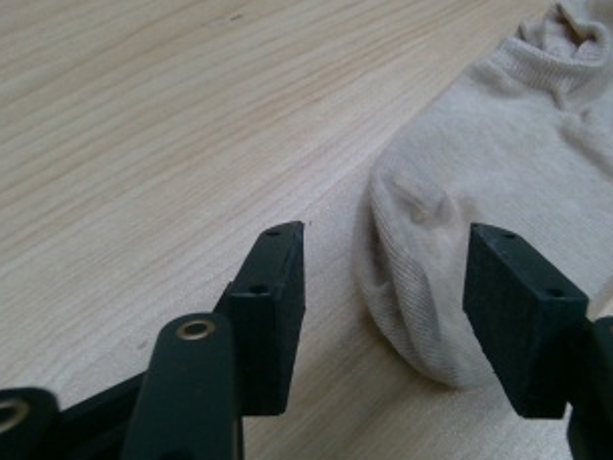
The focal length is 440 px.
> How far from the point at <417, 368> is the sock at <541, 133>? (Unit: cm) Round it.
around 10 cm
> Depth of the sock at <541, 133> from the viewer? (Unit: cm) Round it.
around 16 cm
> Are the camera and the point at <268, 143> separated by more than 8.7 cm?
yep
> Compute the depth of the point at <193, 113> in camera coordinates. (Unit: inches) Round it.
around 7 in
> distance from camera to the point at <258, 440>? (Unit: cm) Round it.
around 12 cm
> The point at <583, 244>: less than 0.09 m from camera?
nope
